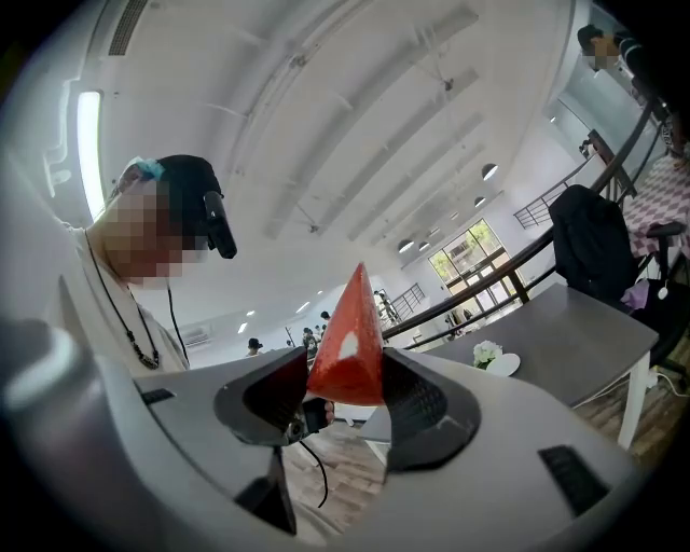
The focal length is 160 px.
whats closer to the camera the point at column 348, row 169 or the point at column 312, row 132
Answer: The point at column 312, row 132.
i need the depth for the point at column 417, row 139
Answer: 2.71 m from the camera.
What is the distance between the camera and the point at column 402, row 209?
Answer: Around 4.75 m.
Say how far the point at column 243, row 223 is from the point at column 348, row 169.
Answer: Roughly 2.20 m in a straight line.
